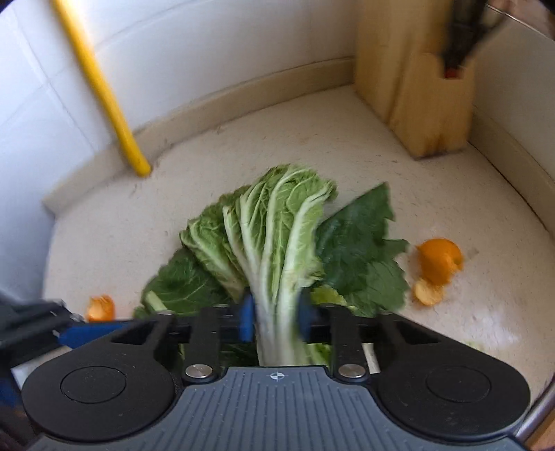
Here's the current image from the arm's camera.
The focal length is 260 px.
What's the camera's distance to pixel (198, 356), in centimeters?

6.3 centimeters

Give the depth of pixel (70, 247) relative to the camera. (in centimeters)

24.7 centimeters

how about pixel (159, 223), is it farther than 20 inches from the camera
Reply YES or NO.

NO

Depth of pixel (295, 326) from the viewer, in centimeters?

10.6 centimeters

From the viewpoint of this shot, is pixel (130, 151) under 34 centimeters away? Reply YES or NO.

YES

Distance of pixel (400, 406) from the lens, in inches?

1.6 inches

